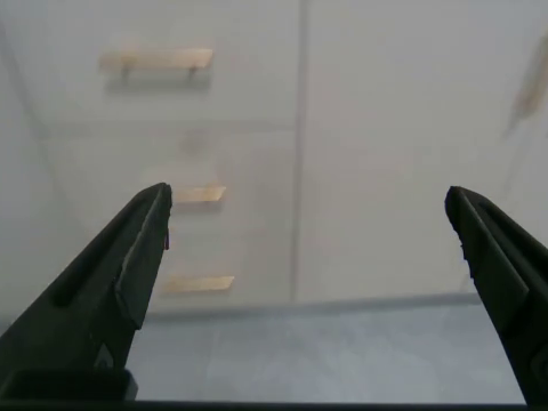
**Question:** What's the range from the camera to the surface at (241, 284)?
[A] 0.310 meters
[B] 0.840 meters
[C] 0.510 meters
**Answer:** B

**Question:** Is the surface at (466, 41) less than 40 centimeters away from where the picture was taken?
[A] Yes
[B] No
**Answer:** B

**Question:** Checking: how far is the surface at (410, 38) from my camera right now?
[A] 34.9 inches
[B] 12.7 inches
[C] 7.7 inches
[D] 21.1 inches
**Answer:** D

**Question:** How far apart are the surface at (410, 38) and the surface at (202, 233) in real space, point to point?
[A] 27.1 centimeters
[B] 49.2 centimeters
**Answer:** B

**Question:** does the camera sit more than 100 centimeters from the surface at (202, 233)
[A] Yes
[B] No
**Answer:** B

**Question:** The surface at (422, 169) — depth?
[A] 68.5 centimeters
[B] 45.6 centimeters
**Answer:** A

